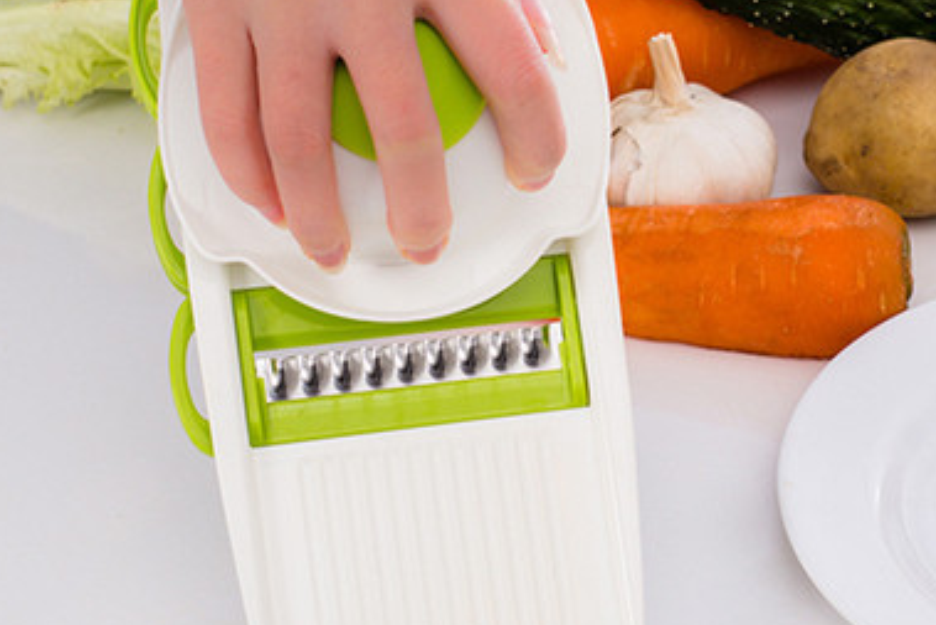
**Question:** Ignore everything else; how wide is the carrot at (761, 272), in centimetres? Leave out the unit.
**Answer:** 4.6

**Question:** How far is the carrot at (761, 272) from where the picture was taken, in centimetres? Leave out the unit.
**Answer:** 72.3

